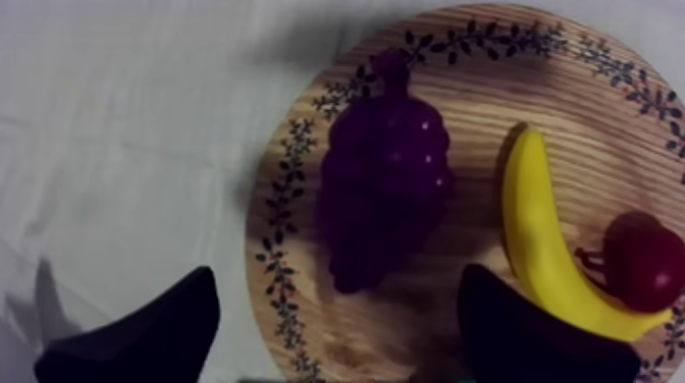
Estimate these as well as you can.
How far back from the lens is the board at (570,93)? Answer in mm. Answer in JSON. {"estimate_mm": 189}
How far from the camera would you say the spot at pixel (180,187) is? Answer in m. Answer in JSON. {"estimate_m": 0.266}
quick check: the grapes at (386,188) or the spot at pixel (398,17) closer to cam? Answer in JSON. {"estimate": "grapes at (386,188)"}
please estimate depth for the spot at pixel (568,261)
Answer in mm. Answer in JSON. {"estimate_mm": 177}
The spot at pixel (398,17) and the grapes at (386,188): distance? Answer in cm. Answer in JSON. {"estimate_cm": 10.7}
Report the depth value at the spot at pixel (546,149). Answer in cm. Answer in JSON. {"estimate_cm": 20.1}
